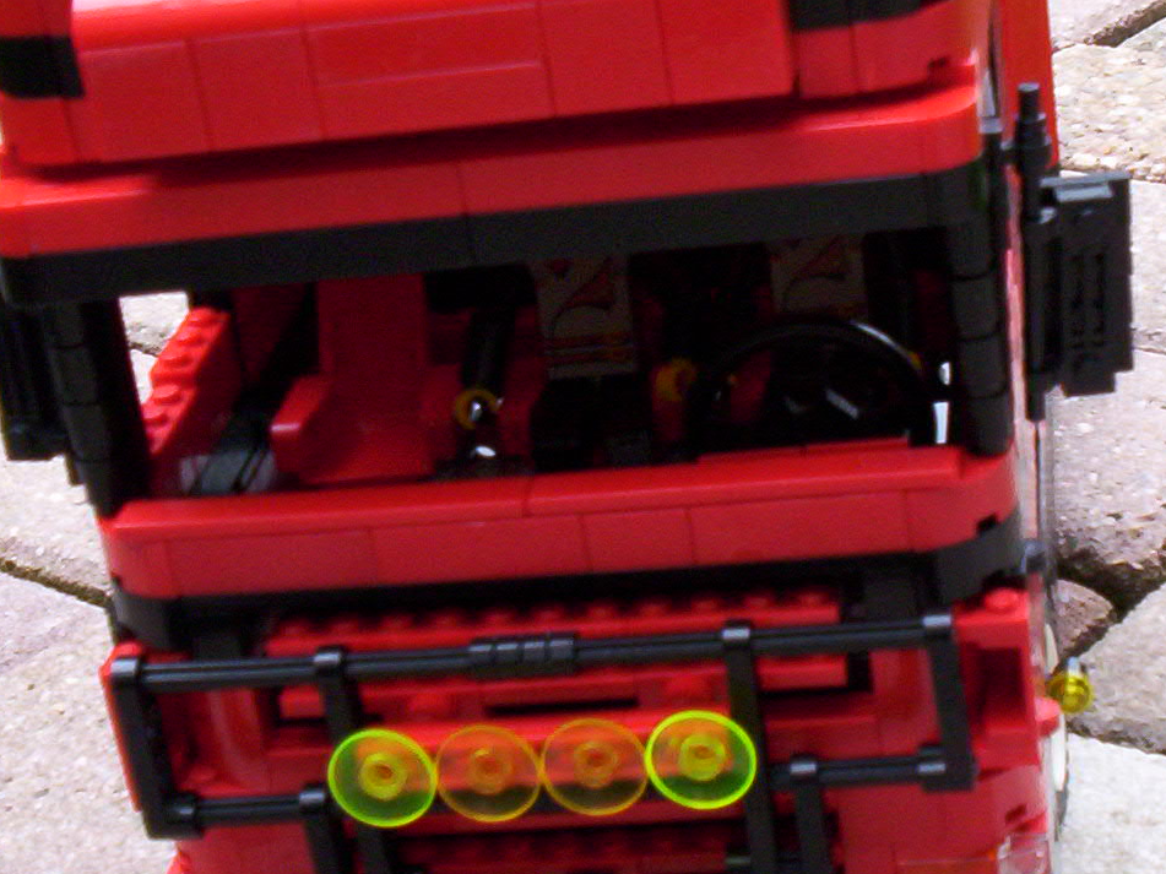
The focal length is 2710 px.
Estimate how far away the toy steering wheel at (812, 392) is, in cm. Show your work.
Edges: (687, 403), (936, 392)
Physical size ≈ 3.8 cm
Size in the image = √((936 − 687)² + (403 − 392)²) = 249 px
Distance from the camera = focal length × physical size / size in the image = 2710 × 3.8 / 249 = 41.4 cm
